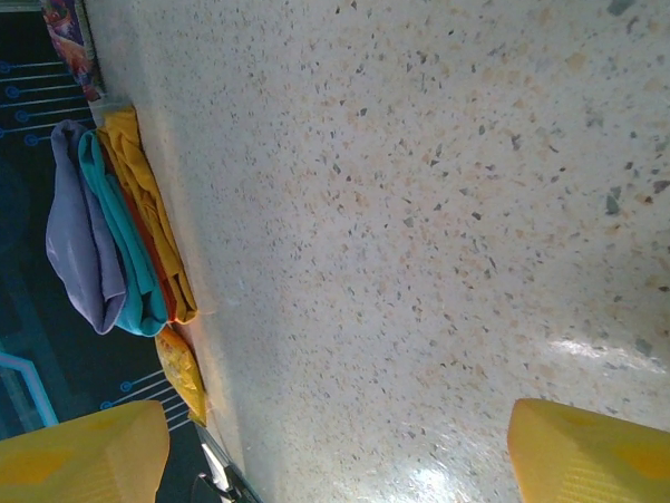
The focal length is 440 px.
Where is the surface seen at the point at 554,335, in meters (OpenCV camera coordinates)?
(0.055, 0.021, 0.109)

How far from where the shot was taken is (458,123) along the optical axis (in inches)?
4.49

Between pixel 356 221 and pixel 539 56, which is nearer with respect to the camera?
pixel 539 56

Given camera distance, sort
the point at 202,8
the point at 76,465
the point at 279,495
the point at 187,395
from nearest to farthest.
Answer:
the point at 76,465, the point at 202,8, the point at 279,495, the point at 187,395

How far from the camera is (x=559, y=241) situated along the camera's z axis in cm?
10.1

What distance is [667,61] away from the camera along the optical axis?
75mm

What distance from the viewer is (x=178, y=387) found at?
1.908ft

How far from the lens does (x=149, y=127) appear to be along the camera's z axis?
0.387 meters

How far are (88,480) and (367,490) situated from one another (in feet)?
0.673

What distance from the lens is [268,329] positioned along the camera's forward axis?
291 millimetres

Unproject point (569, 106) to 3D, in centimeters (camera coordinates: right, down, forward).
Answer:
(4.8, -3.0, 9.0)

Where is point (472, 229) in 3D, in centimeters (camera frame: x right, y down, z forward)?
(3.8, -0.6, 12.1)

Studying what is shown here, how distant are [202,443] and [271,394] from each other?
56.4cm

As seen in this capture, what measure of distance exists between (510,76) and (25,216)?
2.547 feet

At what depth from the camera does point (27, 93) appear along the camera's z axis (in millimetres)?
672

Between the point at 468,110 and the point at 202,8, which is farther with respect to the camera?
the point at 202,8

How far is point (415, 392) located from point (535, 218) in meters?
0.092

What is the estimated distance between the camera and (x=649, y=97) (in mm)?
78

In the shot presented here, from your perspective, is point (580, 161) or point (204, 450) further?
point (204, 450)

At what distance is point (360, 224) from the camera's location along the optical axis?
16.5 cm

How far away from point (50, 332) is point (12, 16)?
0.493m

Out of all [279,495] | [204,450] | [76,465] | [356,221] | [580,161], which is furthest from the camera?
[204,450]

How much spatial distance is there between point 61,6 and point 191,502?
0.799m
